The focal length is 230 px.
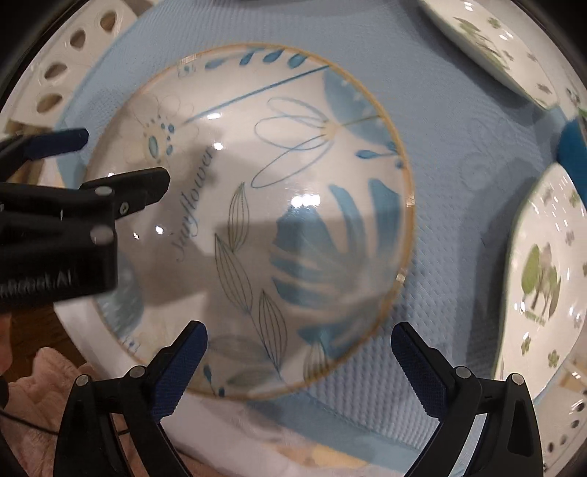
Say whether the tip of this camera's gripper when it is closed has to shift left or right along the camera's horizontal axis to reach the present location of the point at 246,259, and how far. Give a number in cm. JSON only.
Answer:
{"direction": "left", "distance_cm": 2.5}

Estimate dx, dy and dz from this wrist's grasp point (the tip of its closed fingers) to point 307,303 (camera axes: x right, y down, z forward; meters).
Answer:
(0.005, -0.014, -0.019)

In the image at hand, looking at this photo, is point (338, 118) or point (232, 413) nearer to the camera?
point (338, 118)

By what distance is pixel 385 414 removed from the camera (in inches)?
4.21

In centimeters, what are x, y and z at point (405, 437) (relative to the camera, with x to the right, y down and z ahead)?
(7.7, 12.5, 10.7)

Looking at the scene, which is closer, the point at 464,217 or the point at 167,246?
the point at 464,217

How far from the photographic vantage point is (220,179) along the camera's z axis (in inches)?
4.41

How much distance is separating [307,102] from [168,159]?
8.7 centimetres

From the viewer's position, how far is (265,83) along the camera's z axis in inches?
3.87

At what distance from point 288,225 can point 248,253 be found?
2.4 cm

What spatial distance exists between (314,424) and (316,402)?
2.1cm

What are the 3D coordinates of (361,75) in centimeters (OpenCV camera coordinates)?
(3.6, -10.0, 9.0)

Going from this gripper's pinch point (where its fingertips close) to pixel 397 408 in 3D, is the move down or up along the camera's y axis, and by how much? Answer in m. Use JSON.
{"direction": "down", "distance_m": 0.055}

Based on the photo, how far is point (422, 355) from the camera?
2.90 inches

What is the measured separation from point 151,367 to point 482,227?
6.52 inches

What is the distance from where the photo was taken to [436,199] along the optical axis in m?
0.094

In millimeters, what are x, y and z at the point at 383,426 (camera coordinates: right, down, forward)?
(57, 107, 108)

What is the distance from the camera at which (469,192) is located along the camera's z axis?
9.1cm

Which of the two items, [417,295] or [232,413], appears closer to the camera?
[417,295]

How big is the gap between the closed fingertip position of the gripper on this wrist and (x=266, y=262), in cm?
4.2

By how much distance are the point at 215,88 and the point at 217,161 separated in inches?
1.96

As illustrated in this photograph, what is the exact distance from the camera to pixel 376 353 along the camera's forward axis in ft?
0.343

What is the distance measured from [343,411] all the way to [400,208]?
11.6cm

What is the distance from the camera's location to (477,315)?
9.6cm

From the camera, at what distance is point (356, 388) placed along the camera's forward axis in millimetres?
107
